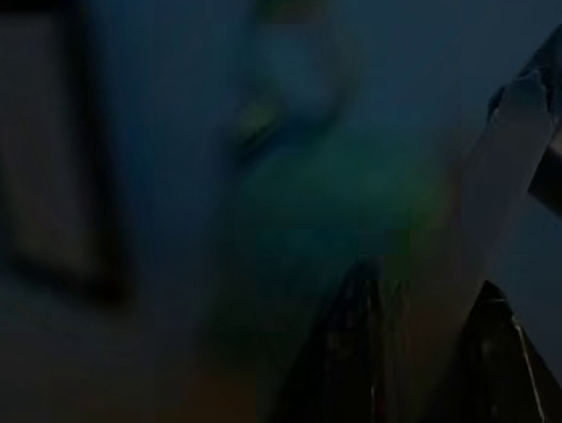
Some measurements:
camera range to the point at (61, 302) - 21.5 centimeters.
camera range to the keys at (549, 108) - 9.4 centimeters.
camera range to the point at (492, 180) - 9.1 centimeters.
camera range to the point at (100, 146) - 18.9 centimeters.
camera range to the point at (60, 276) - 21.1 centimeters.
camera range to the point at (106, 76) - 18.1 centimeters.
